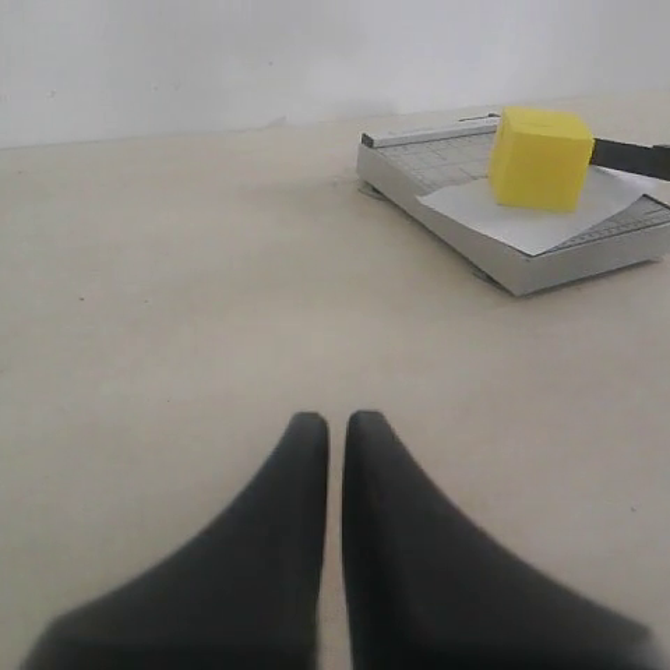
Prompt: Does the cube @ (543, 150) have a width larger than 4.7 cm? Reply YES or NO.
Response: YES.

